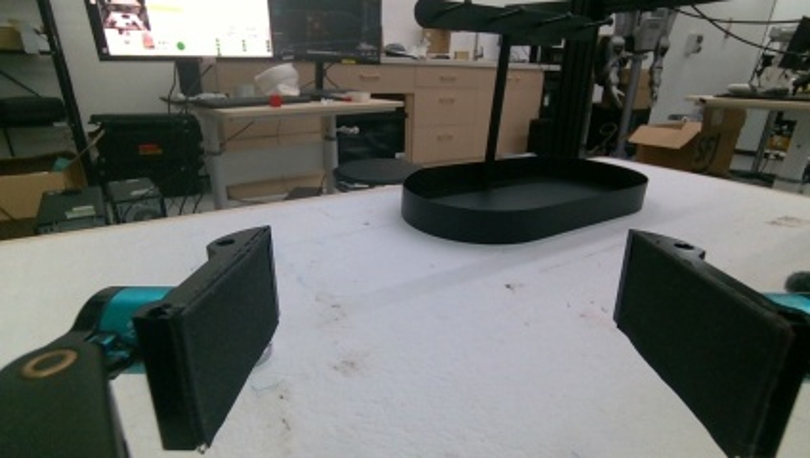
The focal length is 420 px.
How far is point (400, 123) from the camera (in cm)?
289.6
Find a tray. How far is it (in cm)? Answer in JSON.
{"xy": [543, 208], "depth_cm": 34.5}
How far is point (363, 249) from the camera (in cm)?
32.8
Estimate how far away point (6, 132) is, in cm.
220.7
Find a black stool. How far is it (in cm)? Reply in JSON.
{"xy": [362, 174], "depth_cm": 132.1}
